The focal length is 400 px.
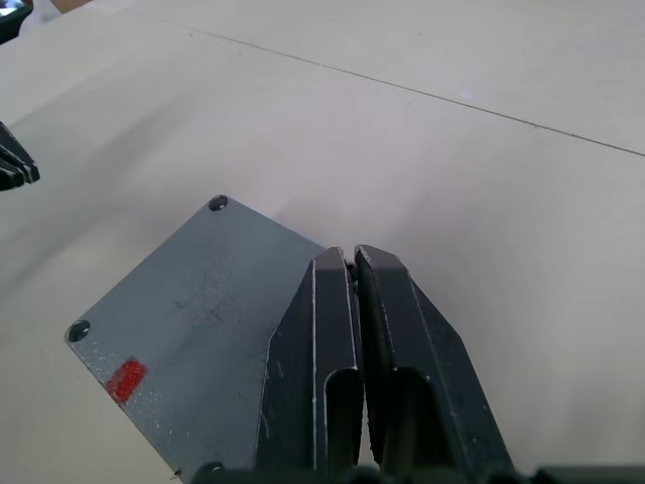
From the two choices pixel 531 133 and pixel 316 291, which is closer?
pixel 316 291

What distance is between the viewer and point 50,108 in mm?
366

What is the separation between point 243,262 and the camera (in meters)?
0.131

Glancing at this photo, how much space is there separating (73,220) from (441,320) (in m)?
0.255

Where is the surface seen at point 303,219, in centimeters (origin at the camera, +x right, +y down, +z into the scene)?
(-1.0, -1.0, 20.3)

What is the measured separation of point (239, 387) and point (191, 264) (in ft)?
0.158

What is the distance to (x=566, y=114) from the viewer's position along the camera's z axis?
210mm

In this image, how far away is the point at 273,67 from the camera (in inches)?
12.61

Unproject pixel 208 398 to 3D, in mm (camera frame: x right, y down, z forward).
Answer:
(-30, 42, 103)

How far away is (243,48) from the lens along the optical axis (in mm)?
357

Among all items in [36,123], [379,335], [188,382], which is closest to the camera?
[379,335]

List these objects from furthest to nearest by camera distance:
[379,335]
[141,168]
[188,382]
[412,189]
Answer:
1. [141,168]
2. [412,189]
3. [188,382]
4. [379,335]

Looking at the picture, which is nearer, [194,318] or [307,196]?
[194,318]

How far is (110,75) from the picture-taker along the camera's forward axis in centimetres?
38.6

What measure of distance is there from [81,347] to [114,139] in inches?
9.15

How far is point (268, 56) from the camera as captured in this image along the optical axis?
335 millimetres

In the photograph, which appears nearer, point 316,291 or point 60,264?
point 316,291

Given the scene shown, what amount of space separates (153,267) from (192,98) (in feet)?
0.746

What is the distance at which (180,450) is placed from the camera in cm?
9.5

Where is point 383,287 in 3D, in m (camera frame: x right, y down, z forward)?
(0.011, 0.009, 0.074)

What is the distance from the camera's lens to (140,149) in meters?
0.284

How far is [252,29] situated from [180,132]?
0.162 meters
